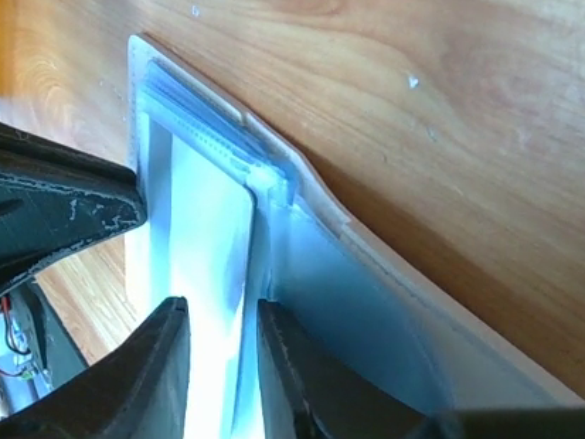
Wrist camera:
How far is pixel x=231, y=157 from pixel x=349, y=303 in cm? Number only. Answer: 4.3
What distance is pixel x=502, y=264 from the camera at in cm? Number only. Answer: 9.9
Relative to the camera, is pixel x=349, y=303 farther off than pixel x=213, y=200? Answer: Nope.
At what distance from the camera does pixel x=231, y=157 appear in cm? Number only. Answer: 14.0
From the camera, how far is pixel x=453, y=309 in cm? Number only. Answer: 10.7
Tell me the distance from the viewpoint to pixel x=509, y=254. In cm, please. Number only. Answer: 9.7
Depth of pixel x=489, y=244 from the viewer in cm? Number only. Answer: 10.0
